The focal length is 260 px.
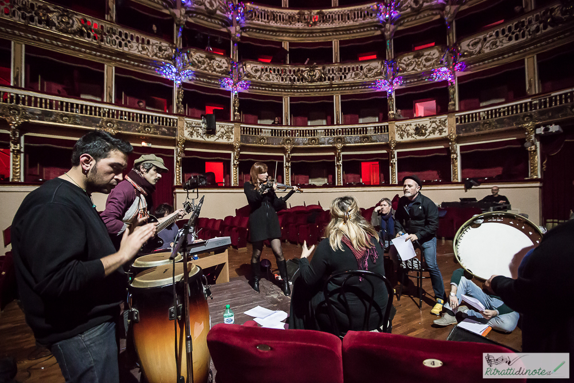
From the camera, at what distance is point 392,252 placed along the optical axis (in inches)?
149

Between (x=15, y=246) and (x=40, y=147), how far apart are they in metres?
11.0

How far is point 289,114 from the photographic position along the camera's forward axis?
13492 millimetres

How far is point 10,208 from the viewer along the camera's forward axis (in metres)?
7.30

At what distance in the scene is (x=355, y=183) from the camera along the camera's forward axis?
1248cm

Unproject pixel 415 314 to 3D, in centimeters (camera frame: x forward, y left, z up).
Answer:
(318, -157, -149)

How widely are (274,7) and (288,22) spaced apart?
925 mm

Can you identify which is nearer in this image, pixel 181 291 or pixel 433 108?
pixel 181 291

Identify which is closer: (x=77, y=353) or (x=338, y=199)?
(x=77, y=353)

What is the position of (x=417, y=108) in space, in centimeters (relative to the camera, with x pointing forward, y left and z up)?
(1321, -657, 420)

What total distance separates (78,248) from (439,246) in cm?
809

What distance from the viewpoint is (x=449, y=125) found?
11086mm

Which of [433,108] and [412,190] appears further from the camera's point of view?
[433,108]

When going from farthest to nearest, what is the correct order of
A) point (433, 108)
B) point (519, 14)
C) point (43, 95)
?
1. point (433, 108)
2. point (519, 14)
3. point (43, 95)

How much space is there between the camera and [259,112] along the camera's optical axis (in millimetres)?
14344

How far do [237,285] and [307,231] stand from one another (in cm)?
382

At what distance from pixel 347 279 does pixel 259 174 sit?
2207 millimetres

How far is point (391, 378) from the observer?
94 centimetres

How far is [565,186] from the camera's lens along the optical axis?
27.6 ft

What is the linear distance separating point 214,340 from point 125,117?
428 inches

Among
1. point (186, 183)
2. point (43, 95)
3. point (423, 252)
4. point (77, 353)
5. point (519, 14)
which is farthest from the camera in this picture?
point (519, 14)

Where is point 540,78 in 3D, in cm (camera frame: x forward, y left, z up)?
(995, -963, 430)

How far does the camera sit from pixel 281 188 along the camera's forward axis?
12.1 feet
